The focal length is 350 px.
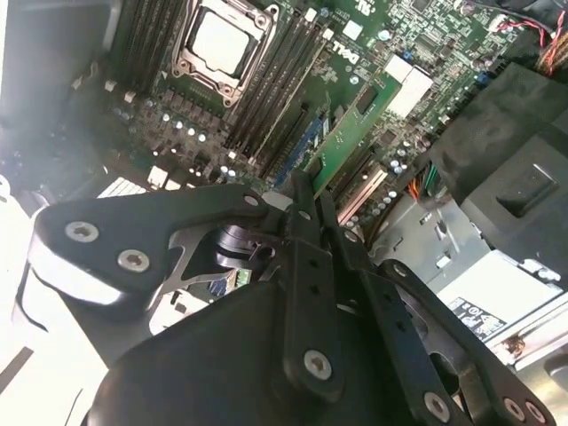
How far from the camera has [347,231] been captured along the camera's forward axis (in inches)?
5.28

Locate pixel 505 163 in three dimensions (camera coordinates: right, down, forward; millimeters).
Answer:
(150, -31, 234)

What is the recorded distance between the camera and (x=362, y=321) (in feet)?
0.30

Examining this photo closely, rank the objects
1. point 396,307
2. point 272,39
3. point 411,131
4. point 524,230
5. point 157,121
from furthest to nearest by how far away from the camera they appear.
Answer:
point 157,121 → point 411,131 → point 272,39 → point 524,230 → point 396,307

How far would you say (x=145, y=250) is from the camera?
7.9 centimetres

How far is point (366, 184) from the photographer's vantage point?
371 millimetres

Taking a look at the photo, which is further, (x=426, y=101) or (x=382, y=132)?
(x=382, y=132)

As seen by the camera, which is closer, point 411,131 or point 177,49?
point 177,49

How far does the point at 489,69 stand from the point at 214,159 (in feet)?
0.91

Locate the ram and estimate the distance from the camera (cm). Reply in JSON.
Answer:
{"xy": [346, 143], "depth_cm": 15.0}

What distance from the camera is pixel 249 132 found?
0.36 meters

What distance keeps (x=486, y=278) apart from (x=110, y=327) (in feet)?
0.84

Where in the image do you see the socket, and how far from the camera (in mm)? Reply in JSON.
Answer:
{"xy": [223, 40], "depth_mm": 312}

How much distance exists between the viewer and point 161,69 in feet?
1.11

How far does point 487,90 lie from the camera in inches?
11.35

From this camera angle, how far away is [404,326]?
3.44 inches

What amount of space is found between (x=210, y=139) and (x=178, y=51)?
0.297 feet

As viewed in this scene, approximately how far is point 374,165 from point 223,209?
291 millimetres

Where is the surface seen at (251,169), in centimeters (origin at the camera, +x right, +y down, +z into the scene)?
(-3.4, -4.5, 38.8)
